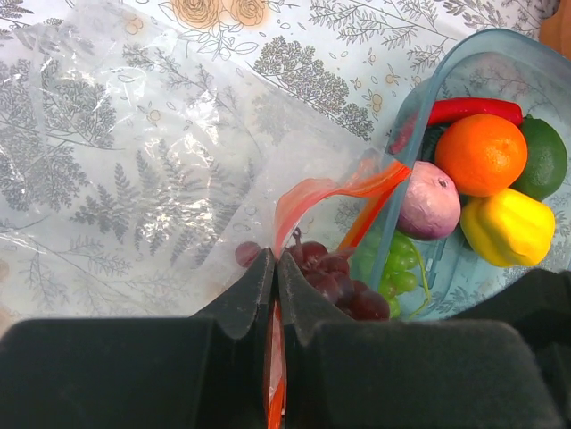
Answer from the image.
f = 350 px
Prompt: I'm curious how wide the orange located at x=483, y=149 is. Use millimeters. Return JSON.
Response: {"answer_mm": 70}

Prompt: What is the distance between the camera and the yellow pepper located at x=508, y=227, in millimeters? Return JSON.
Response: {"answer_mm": 326}

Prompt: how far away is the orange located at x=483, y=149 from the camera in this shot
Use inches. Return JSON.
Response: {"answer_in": 11.9}

